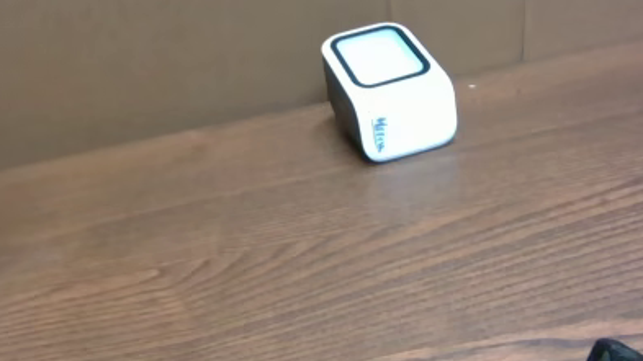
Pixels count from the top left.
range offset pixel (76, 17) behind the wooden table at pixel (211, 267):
16.7 cm.
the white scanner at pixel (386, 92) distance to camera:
46.9 cm.
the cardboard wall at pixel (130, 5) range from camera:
55.8 cm.
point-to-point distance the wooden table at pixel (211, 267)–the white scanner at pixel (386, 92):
21.1 cm.
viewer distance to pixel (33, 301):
37.9 cm.
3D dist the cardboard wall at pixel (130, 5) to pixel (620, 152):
48.5 cm.
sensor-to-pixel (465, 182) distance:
44.7 cm.
